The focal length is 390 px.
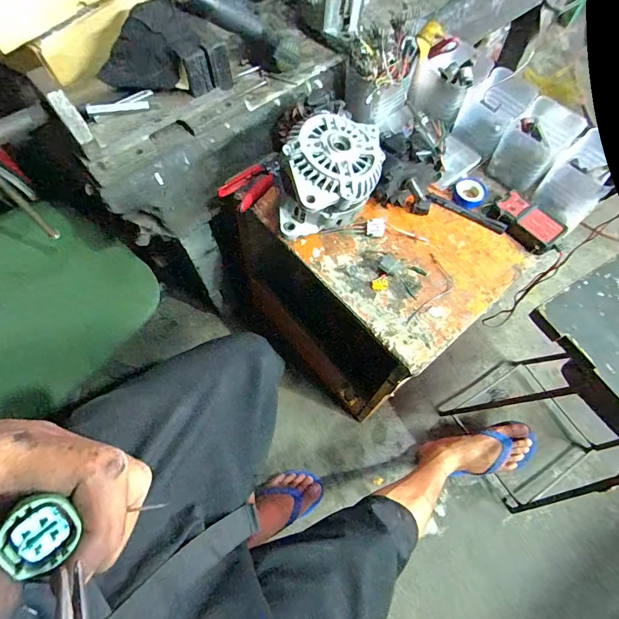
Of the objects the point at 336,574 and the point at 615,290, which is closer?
the point at 336,574

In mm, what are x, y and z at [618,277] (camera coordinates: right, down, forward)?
(455, -47, 579)

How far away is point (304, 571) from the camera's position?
440 mm

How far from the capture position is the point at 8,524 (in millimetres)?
135

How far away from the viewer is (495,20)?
91.1 centimetres

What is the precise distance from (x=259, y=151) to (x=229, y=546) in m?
0.579

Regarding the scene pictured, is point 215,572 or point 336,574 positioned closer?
point 215,572

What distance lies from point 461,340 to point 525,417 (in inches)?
9.76

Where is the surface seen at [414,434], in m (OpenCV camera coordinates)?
(0.263, 0.312, 0.982)

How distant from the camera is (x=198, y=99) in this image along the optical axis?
1.962 feet

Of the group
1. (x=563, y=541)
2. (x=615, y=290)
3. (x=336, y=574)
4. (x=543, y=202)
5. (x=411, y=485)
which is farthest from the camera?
(x=563, y=541)

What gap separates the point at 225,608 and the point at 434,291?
0.462 meters

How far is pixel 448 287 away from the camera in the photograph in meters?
0.593

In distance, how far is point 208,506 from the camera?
1.335 feet

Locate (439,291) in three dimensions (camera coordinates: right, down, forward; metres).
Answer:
(0.195, -0.027, 0.589)

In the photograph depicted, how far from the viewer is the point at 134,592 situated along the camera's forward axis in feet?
0.980

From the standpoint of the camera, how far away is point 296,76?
0.675 meters

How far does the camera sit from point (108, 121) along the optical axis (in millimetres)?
573

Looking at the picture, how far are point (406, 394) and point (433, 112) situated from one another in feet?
2.127

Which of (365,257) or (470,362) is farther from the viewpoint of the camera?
(470,362)

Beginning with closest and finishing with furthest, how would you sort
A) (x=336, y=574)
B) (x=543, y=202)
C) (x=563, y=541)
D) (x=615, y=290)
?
(x=336, y=574) < (x=615, y=290) < (x=543, y=202) < (x=563, y=541)

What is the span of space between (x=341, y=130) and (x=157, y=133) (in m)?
0.277

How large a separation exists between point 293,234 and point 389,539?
0.435 m
